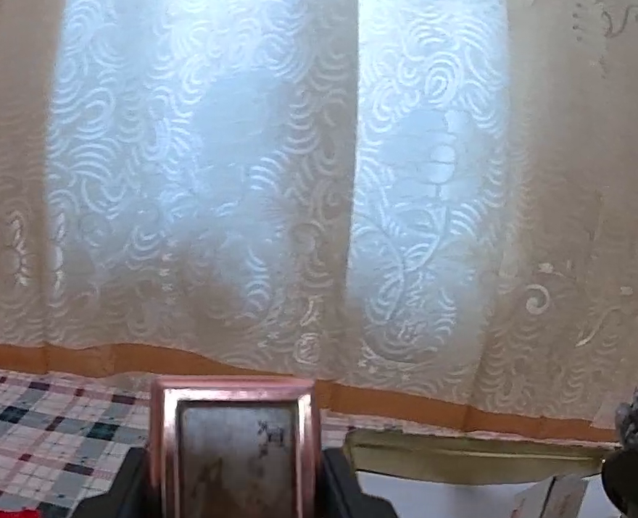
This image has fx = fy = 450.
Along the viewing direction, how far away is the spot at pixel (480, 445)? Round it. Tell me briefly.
Somewhere near 12 inches.

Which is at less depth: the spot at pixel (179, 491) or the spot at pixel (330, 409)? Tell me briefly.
Should be the spot at pixel (179, 491).

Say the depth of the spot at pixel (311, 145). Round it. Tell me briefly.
The spot at pixel (311, 145) sits about 14 inches away.

